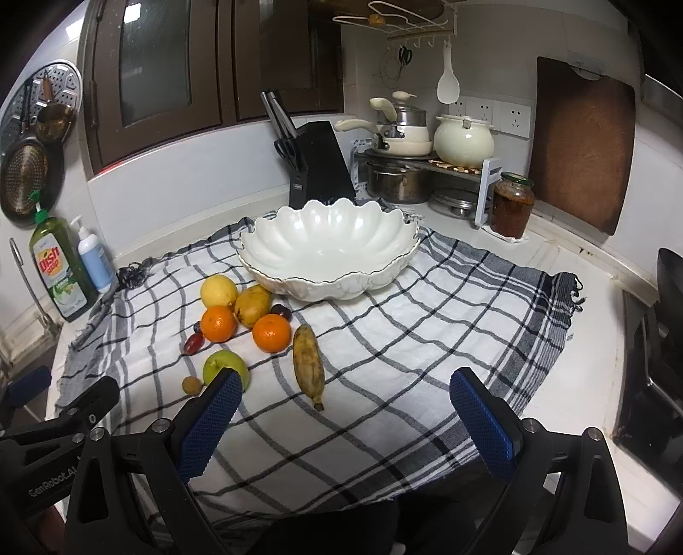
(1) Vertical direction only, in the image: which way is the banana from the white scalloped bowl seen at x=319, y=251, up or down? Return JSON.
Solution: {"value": "down"}
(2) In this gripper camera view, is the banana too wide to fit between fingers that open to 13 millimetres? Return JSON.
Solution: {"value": true}
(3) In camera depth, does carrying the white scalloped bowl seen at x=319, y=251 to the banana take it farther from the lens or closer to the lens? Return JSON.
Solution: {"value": "closer"}
